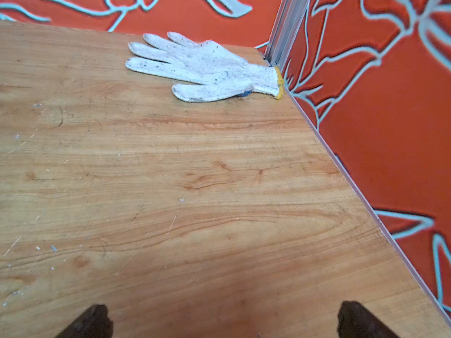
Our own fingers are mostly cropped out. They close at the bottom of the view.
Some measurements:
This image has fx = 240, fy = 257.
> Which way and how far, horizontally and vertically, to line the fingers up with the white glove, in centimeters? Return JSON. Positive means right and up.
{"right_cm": -6.8, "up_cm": 7.4}
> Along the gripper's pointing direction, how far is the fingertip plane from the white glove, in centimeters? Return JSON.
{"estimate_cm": 32.3}
